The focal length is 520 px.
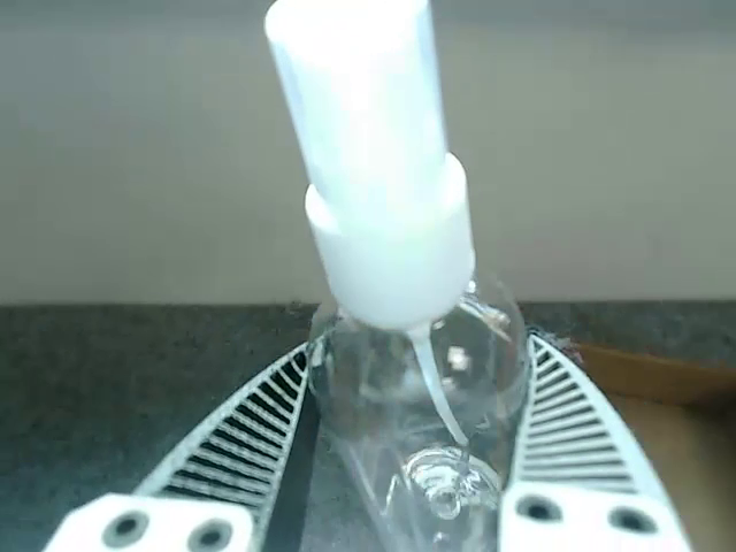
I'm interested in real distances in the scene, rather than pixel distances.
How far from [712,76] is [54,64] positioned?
13.80 inches

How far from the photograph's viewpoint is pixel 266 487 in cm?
8.8

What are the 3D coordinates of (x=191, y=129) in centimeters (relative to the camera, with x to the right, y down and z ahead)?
(-10.1, -8.5, 30.1)

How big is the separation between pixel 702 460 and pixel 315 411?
30.4 centimetres

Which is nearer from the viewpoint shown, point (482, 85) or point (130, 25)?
point (130, 25)

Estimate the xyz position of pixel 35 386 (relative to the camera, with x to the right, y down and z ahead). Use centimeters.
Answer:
(-23.5, 7.9, 37.1)

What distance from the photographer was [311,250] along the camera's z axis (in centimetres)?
37.2

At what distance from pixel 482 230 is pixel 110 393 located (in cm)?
28.3

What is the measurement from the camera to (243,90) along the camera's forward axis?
284 millimetres

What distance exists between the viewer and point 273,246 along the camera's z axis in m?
0.370

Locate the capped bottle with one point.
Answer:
(403, 403)

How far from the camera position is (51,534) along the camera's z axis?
0.299 m

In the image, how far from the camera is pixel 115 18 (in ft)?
0.837

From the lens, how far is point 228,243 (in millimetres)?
366

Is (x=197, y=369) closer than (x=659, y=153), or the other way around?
(x=659, y=153)

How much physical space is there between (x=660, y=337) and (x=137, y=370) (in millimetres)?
380

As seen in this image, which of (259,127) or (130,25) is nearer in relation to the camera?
(130,25)

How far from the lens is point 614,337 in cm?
38.1
